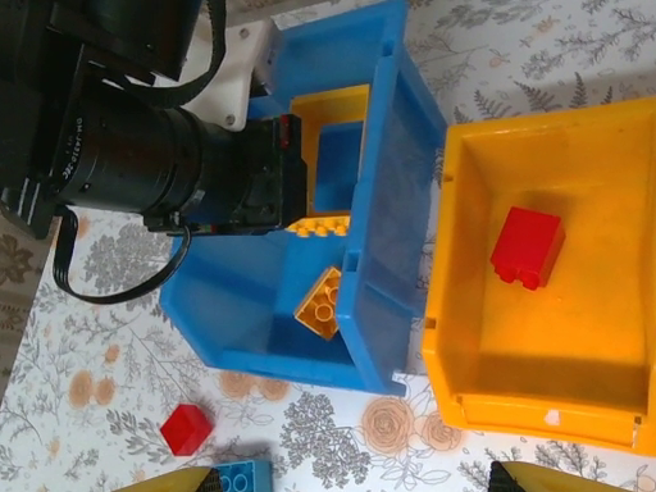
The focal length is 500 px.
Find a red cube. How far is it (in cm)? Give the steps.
Location: (187, 426)
Endpoints: (171, 449), (202, 410)
Apparent size = √((202 − 171)² + (449 − 410)²) = 50 px
True size ≈ 4.0 cm
Depth = focal length × true size / apparent size = 500 × 4.0 / 50 = 40.0 cm
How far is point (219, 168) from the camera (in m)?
0.259
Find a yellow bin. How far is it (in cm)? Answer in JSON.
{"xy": [569, 360], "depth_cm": 31.0}
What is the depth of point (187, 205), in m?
0.253
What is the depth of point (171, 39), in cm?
20.2
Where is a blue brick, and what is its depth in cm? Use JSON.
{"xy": [245, 479], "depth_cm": 38.3}
